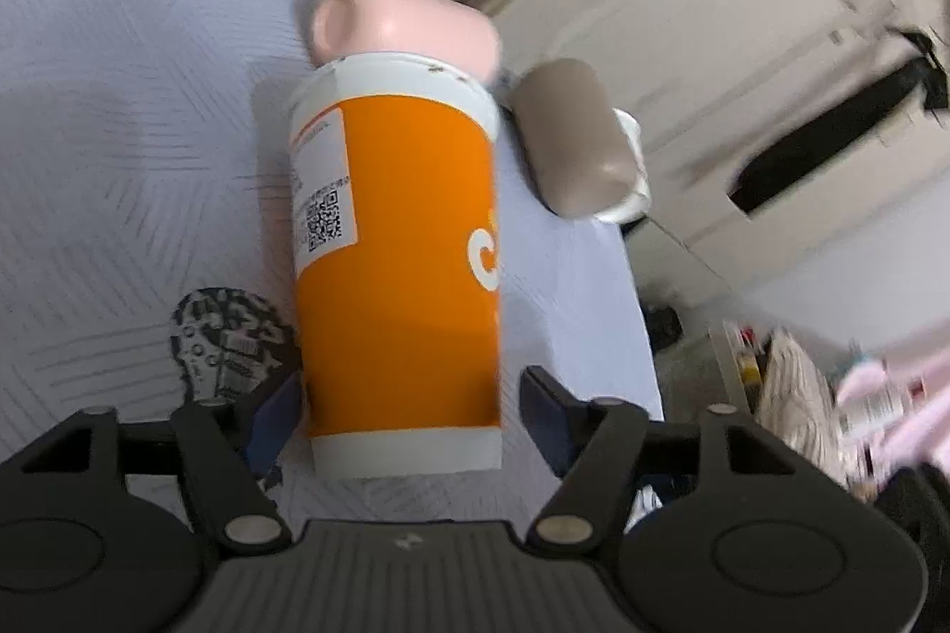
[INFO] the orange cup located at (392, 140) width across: 2.3 inches
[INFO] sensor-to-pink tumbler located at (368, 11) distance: 9.4 inches
